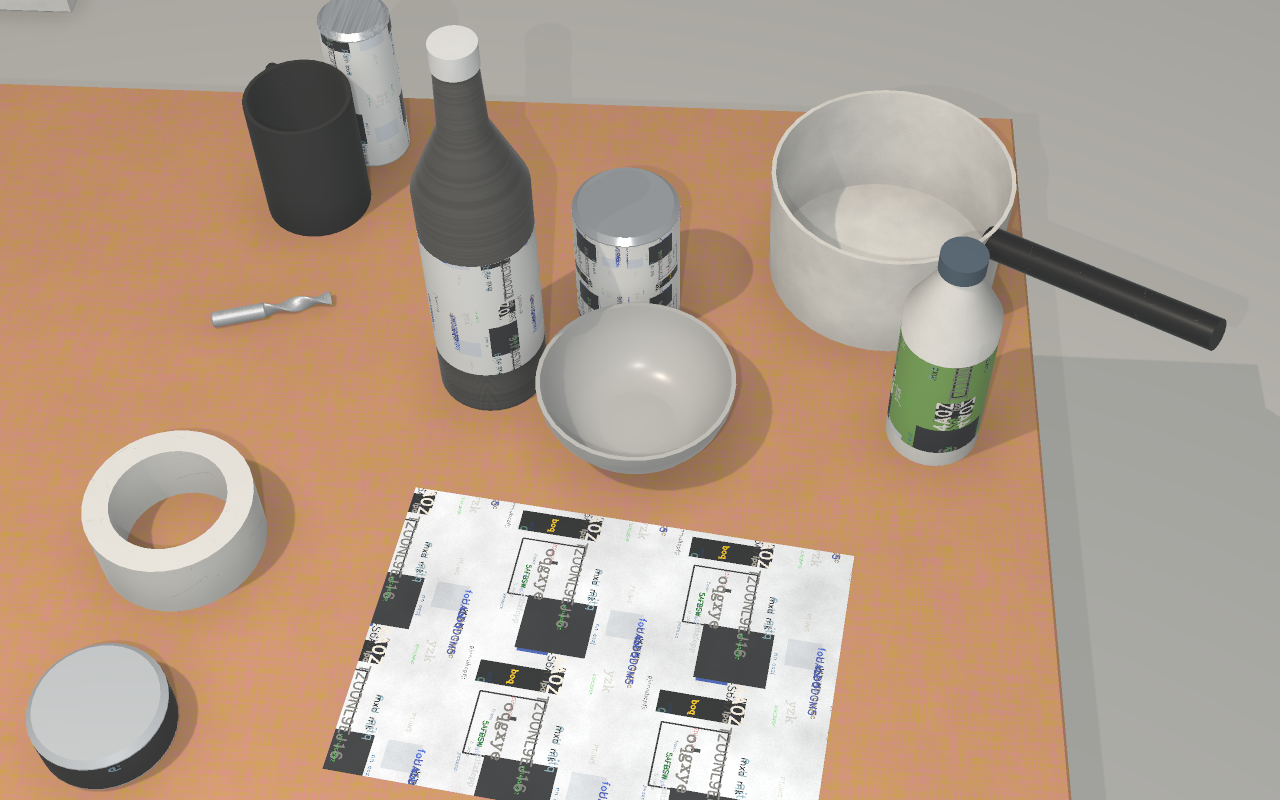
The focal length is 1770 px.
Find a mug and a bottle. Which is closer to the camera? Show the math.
Mug: at (312, 161), depth ≈ 127.9 cm
Bottle: at (476, 238), depth ≈ 109.7 cm
Depths: 109.7 < 127.9
Closer to the camera: bottle
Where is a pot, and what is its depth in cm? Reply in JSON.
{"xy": [905, 209], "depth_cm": 134.2}
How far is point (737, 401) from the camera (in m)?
1.238
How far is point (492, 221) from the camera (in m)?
1.090
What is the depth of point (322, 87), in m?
1.319
